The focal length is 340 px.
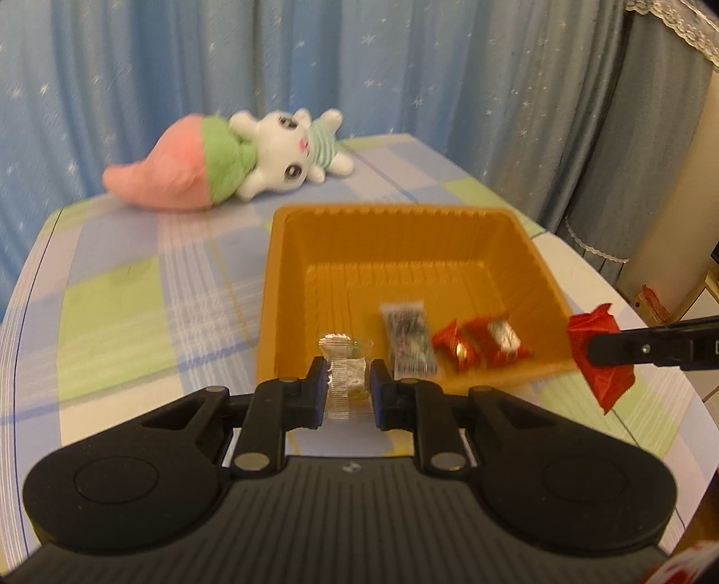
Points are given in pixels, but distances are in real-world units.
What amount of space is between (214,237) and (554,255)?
473mm

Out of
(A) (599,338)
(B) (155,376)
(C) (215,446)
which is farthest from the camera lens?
(B) (155,376)

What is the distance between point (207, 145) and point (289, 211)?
167 millimetres

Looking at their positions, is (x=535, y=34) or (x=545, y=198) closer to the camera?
(x=535, y=34)

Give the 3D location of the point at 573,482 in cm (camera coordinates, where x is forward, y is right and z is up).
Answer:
(4.6, 4.3, -3.8)

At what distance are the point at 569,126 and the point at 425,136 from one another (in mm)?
633

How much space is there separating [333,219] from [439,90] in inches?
26.84

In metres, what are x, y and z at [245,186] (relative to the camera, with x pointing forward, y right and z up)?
(0.443, -0.150, 0.140)

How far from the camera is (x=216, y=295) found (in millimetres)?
341

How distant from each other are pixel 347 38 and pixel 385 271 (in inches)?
20.83

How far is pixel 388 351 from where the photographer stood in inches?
11.75

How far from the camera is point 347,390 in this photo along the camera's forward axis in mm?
140

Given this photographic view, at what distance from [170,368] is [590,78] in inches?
56.50

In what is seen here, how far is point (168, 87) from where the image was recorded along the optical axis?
52.5cm

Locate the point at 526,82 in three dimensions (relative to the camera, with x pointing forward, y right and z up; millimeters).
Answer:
(874, 598, 690)

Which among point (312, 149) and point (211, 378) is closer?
point (211, 378)

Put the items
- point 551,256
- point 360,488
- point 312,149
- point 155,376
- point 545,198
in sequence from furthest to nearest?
1. point 545,198
2. point 312,149
3. point 551,256
4. point 155,376
5. point 360,488

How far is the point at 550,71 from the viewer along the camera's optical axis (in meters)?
0.843

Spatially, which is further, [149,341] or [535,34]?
[535,34]

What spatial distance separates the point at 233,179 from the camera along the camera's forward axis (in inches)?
16.30

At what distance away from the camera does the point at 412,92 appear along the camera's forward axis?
762mm

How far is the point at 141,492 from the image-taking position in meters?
0.044

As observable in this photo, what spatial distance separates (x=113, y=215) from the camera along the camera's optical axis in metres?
0.444
